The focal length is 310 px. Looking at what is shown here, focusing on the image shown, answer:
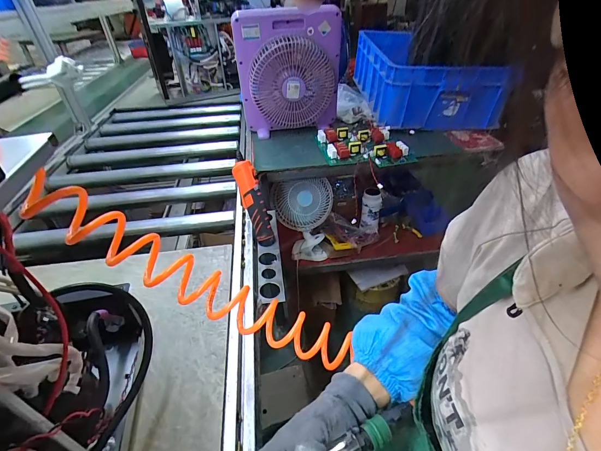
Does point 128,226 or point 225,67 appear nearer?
point 128,226

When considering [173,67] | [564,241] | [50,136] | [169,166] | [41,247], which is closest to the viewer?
[564,241]

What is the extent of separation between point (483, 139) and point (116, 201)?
1.11 m

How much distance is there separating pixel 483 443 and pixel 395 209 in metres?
1.14

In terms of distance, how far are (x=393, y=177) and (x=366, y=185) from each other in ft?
0.72

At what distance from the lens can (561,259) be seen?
17.7cm

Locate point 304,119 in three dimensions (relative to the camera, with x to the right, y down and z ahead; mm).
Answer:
(14, -342, 995)

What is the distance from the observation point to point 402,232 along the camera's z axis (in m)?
1.24

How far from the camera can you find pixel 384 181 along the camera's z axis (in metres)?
1.34

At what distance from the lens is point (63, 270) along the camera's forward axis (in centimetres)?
61.0

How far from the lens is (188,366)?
18.19 inches

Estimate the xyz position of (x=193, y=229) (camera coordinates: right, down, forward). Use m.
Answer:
(-0.267, 0.010, 0.772)

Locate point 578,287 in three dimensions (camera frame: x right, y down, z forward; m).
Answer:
(0.164, 0.036, 0.182)

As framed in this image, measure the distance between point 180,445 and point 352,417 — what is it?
0.23m

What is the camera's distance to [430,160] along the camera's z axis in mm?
929

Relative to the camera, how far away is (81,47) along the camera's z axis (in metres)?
2.04

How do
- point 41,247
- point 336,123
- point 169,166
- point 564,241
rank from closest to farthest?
point 564,241 → point 41,247 → point 169,166 → point 336,123

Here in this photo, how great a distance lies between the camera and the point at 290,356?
116.6 centimetres

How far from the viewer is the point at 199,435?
1.288 ft

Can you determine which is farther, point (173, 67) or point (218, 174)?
point (173, 67)

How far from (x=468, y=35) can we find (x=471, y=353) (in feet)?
3.05

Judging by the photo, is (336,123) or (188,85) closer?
(336,123)

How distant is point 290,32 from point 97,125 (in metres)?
0.82
